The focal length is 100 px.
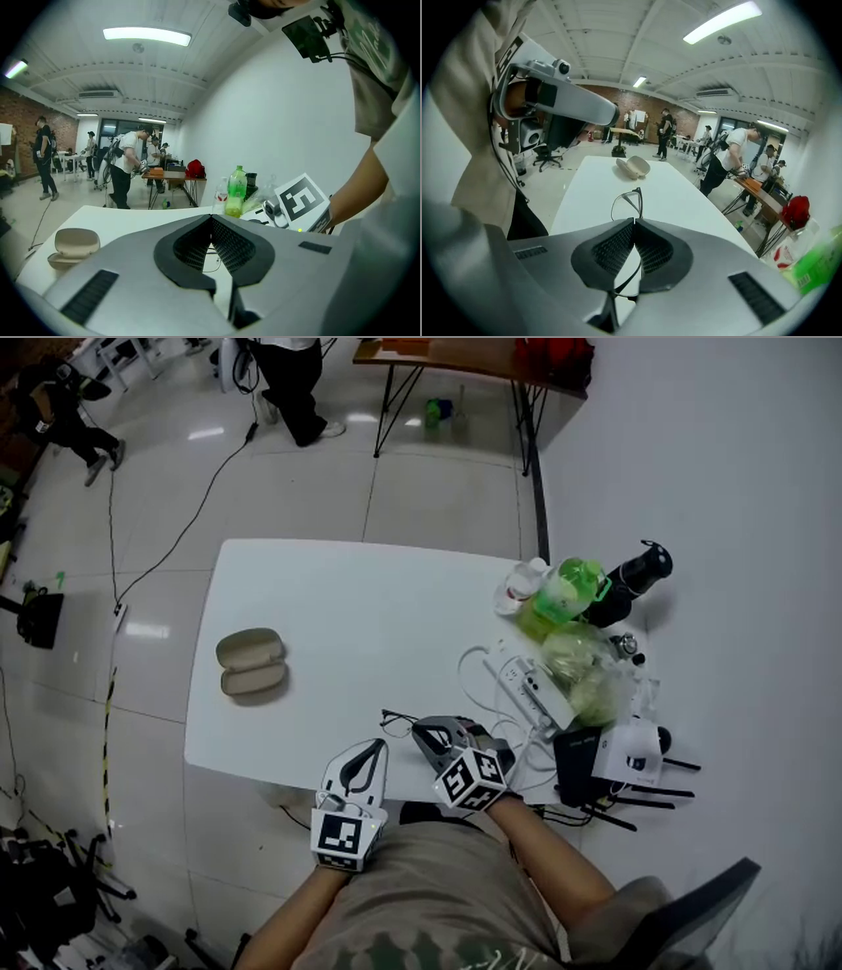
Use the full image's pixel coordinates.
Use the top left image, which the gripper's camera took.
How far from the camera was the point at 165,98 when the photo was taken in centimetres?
272.3

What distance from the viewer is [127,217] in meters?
0.368

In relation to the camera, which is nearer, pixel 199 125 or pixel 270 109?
pixel 270 109

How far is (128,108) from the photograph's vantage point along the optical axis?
301.0cm

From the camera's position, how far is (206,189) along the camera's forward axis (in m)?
1.582

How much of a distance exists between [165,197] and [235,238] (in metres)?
2.538

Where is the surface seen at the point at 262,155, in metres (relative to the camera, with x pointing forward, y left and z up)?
(0.795, -0.446, 0.099)

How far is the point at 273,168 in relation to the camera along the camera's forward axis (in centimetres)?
69.7

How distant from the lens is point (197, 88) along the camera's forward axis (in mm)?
2232

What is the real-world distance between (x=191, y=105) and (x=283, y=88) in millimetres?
3098

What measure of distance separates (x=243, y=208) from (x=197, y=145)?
6.009 ft

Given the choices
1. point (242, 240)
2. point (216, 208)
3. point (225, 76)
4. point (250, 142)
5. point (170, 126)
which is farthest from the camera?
point (170, 126)

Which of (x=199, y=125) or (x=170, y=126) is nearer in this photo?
(x=199, y=125)

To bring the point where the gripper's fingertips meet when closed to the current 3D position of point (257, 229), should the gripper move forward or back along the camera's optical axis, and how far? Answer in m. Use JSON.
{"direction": "back", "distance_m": 0.038}

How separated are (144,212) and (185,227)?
0.517 metres

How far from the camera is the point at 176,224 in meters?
0.083

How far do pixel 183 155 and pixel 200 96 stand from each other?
182.0 cm

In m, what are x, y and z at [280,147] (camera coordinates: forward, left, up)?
(0.647, -0.530, 0.150)

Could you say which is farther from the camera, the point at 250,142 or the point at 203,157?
the point at 203,157

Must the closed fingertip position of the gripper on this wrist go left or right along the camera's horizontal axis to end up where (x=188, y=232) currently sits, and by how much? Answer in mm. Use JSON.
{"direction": "left", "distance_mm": 25}

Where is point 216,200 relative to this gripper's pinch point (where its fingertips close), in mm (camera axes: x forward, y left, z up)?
(396, -25, -119)

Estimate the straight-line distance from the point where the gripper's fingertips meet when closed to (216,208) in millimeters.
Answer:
436

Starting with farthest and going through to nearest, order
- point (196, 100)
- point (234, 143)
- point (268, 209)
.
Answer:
1. point (196, 100)
2. point (234, 143)
3. point (268, 209)

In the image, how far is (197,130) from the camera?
2.256m

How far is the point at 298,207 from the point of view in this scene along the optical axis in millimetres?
103

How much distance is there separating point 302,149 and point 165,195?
8.639 ft

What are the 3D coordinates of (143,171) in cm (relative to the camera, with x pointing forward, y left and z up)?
(135.3, 99.1, -5.3)
